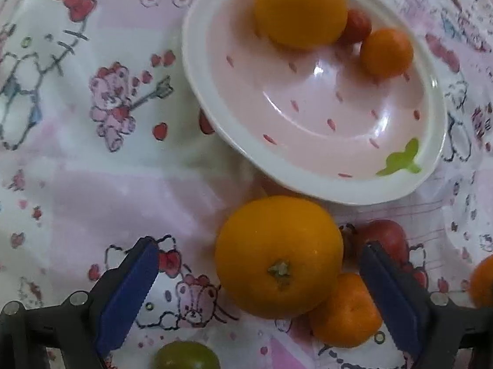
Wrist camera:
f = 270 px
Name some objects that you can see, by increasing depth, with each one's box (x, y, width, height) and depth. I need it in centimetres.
large orange fruit: [215, 196, 128, 123], 10.3 cm
large orange fruit: [308, 273, 74, 75], 11.9 cm
red round fruit: [354, 219, 55, 46], 14.0 cm
large orange fruit: [360, 28, 54, 51], 16.3 cm
red round fruit: [338, 9, 34, 36], 17.1 cm

